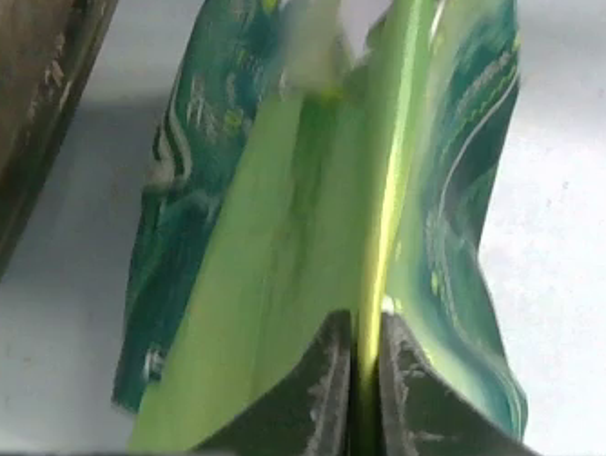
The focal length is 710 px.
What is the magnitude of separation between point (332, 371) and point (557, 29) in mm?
330

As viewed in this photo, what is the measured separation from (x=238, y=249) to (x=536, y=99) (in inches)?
9.69

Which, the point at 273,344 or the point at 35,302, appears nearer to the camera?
the point at 273,344

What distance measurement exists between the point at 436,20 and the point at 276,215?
59 millimetres

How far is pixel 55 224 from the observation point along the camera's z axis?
0.310m

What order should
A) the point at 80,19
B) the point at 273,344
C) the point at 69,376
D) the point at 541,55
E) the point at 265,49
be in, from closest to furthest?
the point at 273,344 → the point at 265,49 → the point at 80,19 → the point at 69,376 → the point at 541,55

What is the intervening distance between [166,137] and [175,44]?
10.5 cm

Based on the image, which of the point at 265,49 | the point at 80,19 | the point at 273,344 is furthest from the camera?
the point at 80,19

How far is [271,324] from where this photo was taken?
0.523ft

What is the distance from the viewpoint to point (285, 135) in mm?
181

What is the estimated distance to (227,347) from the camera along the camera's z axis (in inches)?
6.46

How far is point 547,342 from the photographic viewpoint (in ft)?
1.099

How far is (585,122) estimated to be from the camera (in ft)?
1.207

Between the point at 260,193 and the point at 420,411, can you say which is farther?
the point at 260,193

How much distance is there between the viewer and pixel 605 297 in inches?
13.61

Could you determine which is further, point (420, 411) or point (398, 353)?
point (398, 353)

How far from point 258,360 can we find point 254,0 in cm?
11.2

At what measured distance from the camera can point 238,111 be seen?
0.210m

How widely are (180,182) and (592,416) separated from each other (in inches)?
9.01

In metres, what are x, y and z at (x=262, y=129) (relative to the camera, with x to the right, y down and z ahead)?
(-0.010, -0.026, 0.190)

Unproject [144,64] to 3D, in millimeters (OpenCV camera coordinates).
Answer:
(-72, -75, 333)

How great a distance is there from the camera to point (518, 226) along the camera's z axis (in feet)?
1.138

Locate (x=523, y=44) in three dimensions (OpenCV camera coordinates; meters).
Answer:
(0.119, -0.099, 0.372)
